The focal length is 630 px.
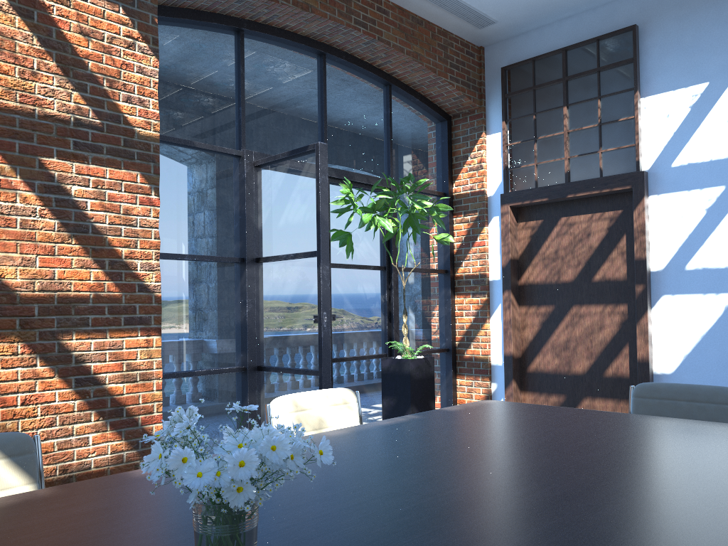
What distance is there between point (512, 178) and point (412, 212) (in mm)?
1341

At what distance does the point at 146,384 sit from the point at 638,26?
16.2ft

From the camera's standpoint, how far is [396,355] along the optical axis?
6011 millimetres

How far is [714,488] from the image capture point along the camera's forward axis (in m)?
1.62

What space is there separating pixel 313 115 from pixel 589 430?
12.8ft

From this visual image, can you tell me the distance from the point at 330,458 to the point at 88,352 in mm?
2800

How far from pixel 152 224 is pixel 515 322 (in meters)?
3.75

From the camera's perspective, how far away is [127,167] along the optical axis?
3723 millimetres

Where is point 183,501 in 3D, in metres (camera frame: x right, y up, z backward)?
(-0.46, -0.51, -1.59)

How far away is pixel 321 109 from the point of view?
5.49 m

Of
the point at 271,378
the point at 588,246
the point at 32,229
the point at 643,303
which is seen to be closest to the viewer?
the point at 32,229

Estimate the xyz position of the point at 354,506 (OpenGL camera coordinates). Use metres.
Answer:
(-0.02, -0.50, -1.52)

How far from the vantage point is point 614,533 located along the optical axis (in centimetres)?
131

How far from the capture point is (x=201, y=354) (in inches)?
181

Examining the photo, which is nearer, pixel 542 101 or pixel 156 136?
pixel 156 136

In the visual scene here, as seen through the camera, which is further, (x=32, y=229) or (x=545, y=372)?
(x=545, y=372)

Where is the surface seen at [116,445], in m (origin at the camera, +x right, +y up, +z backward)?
(-1.43, -0.85, -3.63)

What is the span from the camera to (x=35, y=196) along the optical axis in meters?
3.35

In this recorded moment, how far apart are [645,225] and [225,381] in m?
3.68

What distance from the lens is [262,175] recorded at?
4852 millimetres

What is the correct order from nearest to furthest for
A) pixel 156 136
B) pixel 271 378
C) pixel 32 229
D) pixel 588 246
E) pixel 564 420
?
pixel 564 420
pixel 32 229
pixel 156 136
pixel 271 378
pixel 588 246

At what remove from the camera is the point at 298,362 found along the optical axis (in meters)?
4.55

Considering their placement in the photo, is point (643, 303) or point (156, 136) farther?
point (643, 303)
